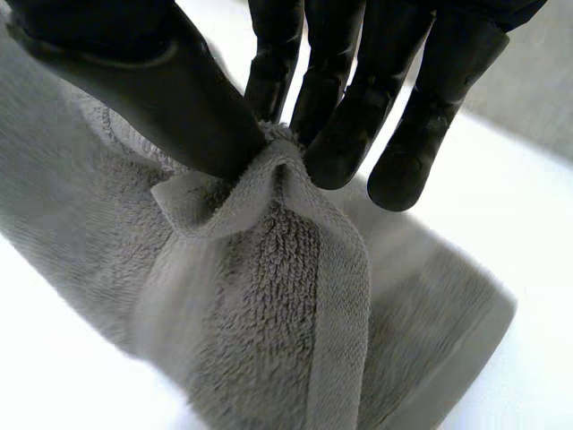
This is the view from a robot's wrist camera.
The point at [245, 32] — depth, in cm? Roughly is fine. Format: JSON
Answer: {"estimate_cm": 59}
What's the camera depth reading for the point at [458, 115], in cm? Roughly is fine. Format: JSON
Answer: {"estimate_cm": 54}
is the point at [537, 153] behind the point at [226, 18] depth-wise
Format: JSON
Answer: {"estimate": false}
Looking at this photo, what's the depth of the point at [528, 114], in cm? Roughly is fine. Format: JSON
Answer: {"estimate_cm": 53}
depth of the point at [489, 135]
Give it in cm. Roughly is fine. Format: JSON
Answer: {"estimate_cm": 51}
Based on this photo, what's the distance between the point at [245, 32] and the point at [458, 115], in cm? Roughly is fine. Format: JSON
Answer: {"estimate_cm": 37}
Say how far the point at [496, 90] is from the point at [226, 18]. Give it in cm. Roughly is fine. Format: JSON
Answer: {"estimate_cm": 46}
